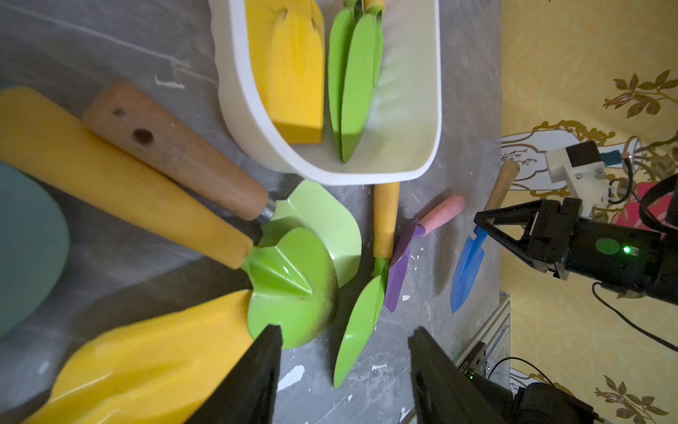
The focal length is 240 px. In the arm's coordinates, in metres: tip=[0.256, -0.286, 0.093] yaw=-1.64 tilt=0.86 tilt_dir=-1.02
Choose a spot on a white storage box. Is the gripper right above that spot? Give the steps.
White storage box: pixel (396, 149)
Going straight down, the gripper lands at: (273, 298)
Gap right in the picture ≈ 0.114 m
Gap up in the picture ≈ 0.095 m
Picture right, in the arm's axes = (cos(yaw), sin(yaw)) = (cos(-1.64), sin(-1.64)) = (-0.069, -0.998)
Picture up, in the arm's axes = (-sin(yaw), cos(yaw)) = (0.998, -0.069)
Move = gap right × picture right + gap up × picture up = 0.114 × (-0.069, -0.998) + 0.095 × (0.998, -0.069) = (0.087, -0.120) m
Goal = tip + move = (0.256, -0.286) + (0.087, -0.120) = (0.343, -0.406) m
Distance to move = √(0.087² + (-0.120)²) = 0.148 m
Lined up (within 0.02 m)? 0.148 ≥ 0.02, so no
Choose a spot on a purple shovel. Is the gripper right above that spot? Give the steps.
Purple shovel: pixel (450, 208)
Going straight down, the gripper lands at: (273, 298)
Gap right in the picture ≈ 0.255 m
Gap up in the picture ≈ 0.044 m
Picture right, in the arm's axes = (cos(yaw), sin(yaw)) = (cos(-1.64), sin(-1.64)) = (-0.069, -0.998)
Picture up, in the arm's axes = (-sin(yaw), cos(yaw)) = (0.998, -0.069)
Move = gap right × picture right + gap up × picture up = 0.255 × (-0.069, -0.998) + 0.044 × (0.998, -0.069) = (0.026, -0.258) m
Goal = tip + move = (0.256, -0.286) + (0.026, -0.258) = (0.282, -0.544) m
Distance to move = √(0.026² + (-0.258)²) = 0.259 m
Lined up (within 0.02 m)? 0.259 ≥ 0.02, so no
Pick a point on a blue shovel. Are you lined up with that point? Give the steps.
Blue shovel: pixel (471, 257)
Going straight down, the gripper lands at: (273, 298)
Gap right in the picture ≈ 0.309 m
Gap up in the picture ≈ -0.024 m (measured in the arm's xy plane; from this camera angle, the point appears above the landing spot)
Picture right, in the arm's axes = (cos(yaw), sin(yaw)) = (cos(-1.64), sin(-1.64)) = (-0.069, -0.998)
Picture up, in the arm's axes = (-sin(yaw), cos(yaw)) = (0.998, -0.069)
Move = gap right × picture right + gap up × picture up = 0.309 × (-0.069, -0.998) + (-0.024) × (0.998, -0.069) = (-0.045, -0.307) m
Goal = tip + move = (0.256, -0.286) + (-0.045, -0.307) = (0.211, -0.593) m
Distance to move = √((-0.045)² + (-0.307)²) = 0.310 m
Lined up (within 0.02 m)? 0.310 ≥ 0.02, so no
